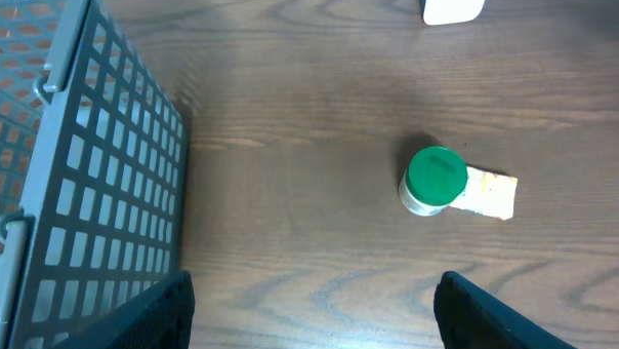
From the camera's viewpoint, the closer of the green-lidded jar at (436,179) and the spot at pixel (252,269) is the green-lidded jar at (436,179).
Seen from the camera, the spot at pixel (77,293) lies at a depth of 246mm.
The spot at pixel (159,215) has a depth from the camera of 392mm.
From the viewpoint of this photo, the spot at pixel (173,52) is 566mm away.
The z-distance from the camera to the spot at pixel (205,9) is 588mm.
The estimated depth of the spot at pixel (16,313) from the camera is 187mm.
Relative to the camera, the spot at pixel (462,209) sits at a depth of 440mm.
